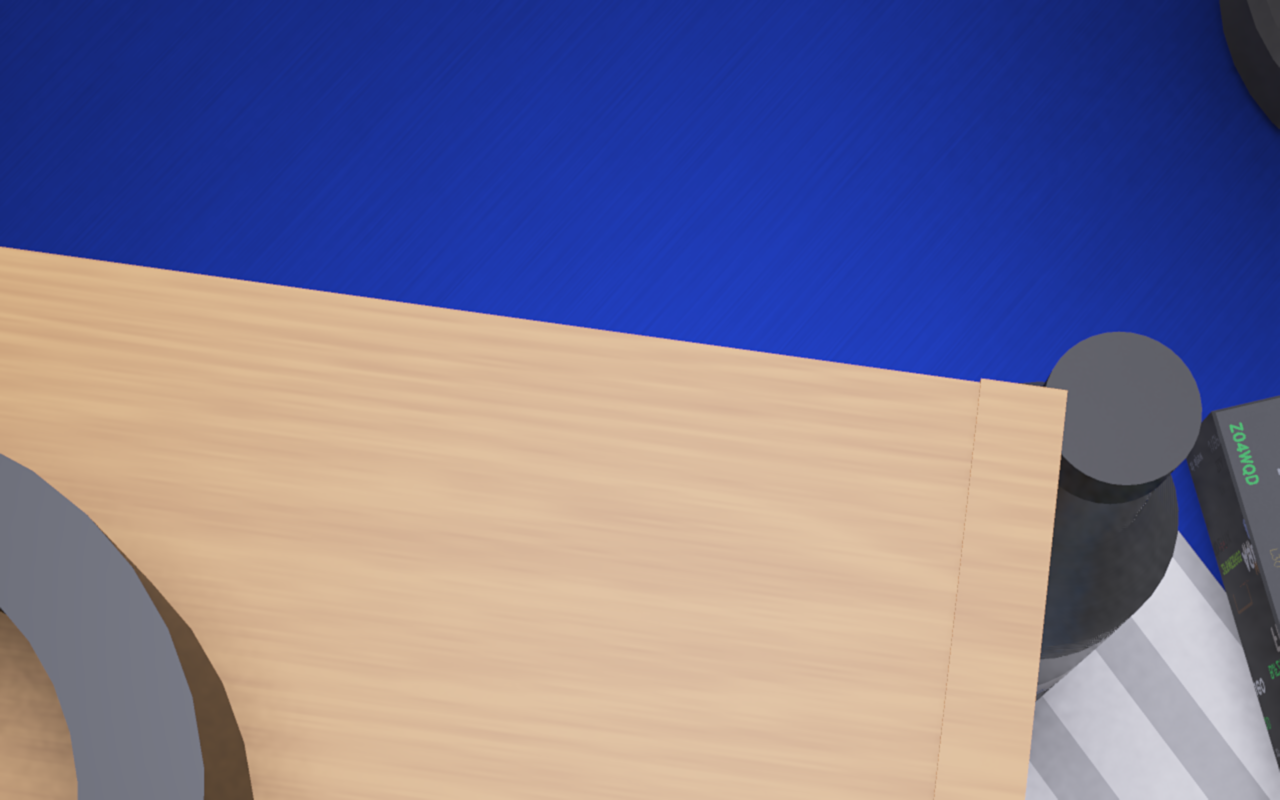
Report the depth value at the surface at 245,76. In mm, please. Reply in plain English. Answer: 755 millimetres, roughly.
does the surface at 455,480 sit further than 230 millimetres away from the lens
Answer yes or no. Answer: yes
How much distance separates the camera from the surface at 1010,679 in mm? Reply in plain English. Answer: I'd estimate 382 millimetres.
What depth would a depth sensor at the camera report for the surface at 411,635 in mm? Reply in plain English. Answer: 384 millimetres, roughly.
What's the camera's distance to the surface at 1278,401 in mm? Reply in plain English. Answer: It's about 692 millimetres away.
Please tell me the depth of the surface at 1106,194 as seen from the camera. In mm, please. Reply in plain English. Answer: I'd say 748 millimetres.
Please estimate how far the surface at 245,76 lies from the surface at 411,635. In mm, please. Reply in plain English. Answer: The distance is about 401 millimetres.
i need the depth for the surface at 95,525
In mm, please. Reply in plain English. Answer: That's 339 millimetres.
